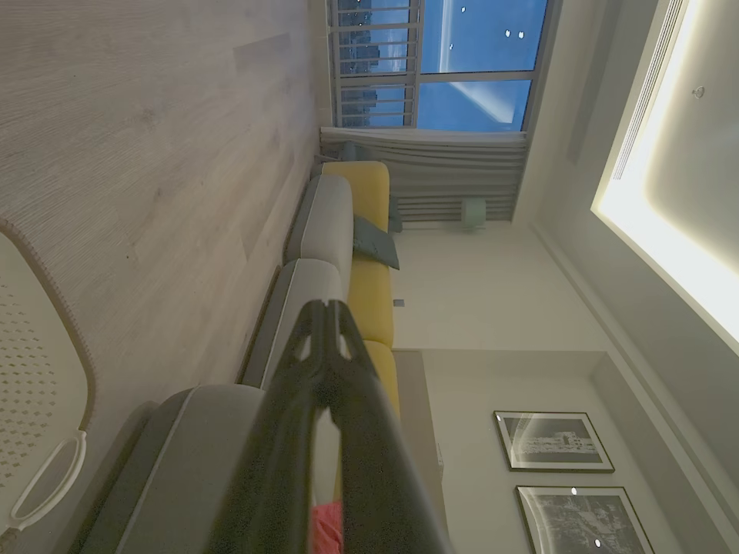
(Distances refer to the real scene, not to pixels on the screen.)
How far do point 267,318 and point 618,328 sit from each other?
2.919 metres

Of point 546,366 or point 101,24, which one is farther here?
point 546,366

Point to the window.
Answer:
[468, 61]

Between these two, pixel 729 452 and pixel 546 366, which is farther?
pixel 546 366

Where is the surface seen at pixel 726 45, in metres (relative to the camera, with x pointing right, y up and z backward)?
(2.442, 1.586, -2.567)

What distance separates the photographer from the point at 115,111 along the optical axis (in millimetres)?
691

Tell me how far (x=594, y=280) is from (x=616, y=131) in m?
1.365

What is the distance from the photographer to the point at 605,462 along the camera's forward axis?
261.0 cm

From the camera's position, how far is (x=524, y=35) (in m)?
3.908

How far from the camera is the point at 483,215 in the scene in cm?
413.8

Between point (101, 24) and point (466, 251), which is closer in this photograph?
point (101, 24)

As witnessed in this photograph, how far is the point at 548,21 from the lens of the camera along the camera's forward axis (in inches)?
142.93

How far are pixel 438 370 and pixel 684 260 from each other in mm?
1958

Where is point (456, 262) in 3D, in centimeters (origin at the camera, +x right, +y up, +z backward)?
(84.4, 14.5, -382.1)

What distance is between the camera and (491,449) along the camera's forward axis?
2625 mm

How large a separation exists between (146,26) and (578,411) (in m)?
3.339

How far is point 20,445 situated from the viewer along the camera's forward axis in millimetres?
397

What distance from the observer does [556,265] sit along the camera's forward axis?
152.83 inches

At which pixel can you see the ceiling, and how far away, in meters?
[730, 193], 2.619 meters
